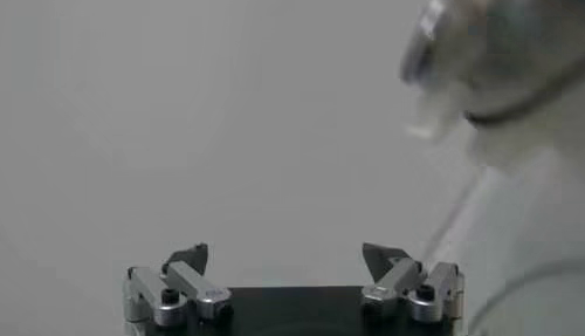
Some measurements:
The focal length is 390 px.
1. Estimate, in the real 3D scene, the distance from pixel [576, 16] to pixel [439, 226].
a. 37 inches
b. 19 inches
b. 19 inches
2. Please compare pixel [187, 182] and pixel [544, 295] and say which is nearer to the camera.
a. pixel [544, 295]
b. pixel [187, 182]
a. pixel [544, 295]
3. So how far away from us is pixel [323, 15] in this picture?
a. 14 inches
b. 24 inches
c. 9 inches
b. 24 inches
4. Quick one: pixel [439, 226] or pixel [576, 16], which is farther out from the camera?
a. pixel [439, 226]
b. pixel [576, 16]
a. pixel [439, 226]
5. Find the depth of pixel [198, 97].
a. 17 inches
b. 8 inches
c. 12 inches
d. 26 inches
d. 26 inches
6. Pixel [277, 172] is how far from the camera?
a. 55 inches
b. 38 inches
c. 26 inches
c. 26 inches
